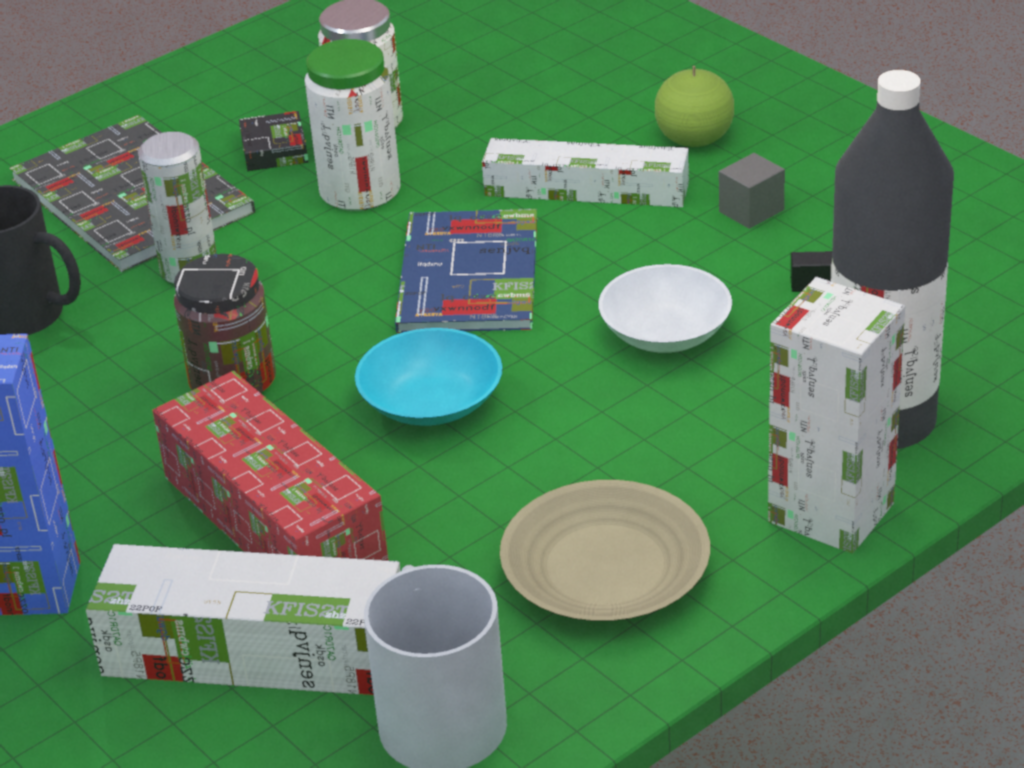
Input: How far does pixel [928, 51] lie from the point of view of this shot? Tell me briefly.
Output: It's roughly 3.60m from the lens.
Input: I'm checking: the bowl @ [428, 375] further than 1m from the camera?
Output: Yes.
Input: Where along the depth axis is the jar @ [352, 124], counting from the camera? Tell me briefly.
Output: The camera is 2.07m from the jar @ [352, 124].
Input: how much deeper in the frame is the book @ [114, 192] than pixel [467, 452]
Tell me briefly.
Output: 0.32m behind.
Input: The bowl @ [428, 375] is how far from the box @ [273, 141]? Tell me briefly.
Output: Roughly 0.39m in a straight line.
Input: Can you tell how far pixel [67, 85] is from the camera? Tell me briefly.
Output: It's roughly 3.68m from the lens.
